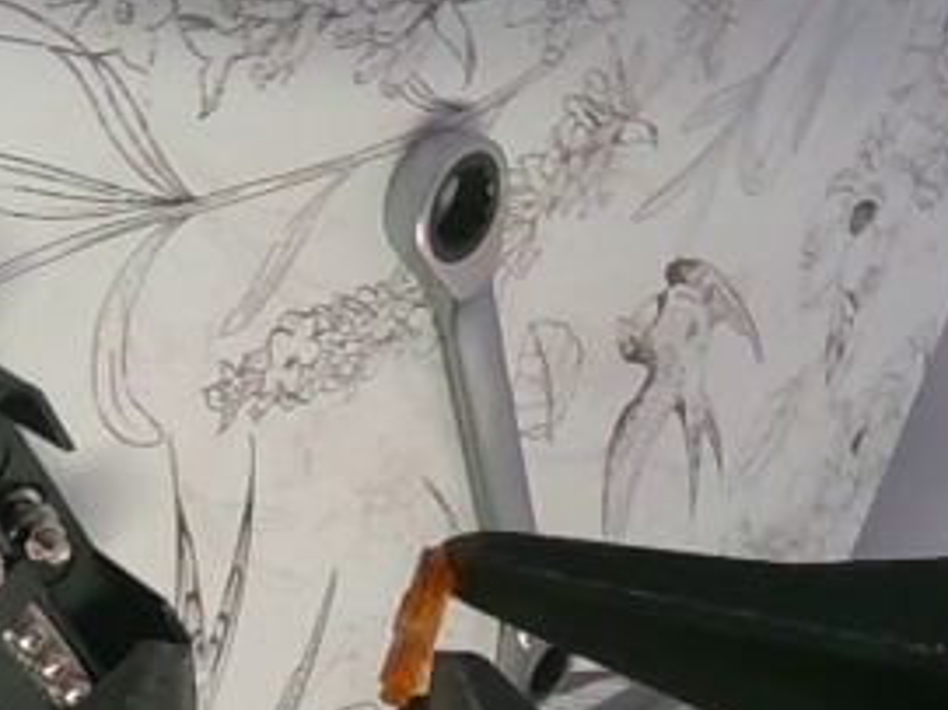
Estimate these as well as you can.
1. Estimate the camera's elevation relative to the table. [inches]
7.4
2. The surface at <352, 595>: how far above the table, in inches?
0.0
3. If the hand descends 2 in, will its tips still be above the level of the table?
yes
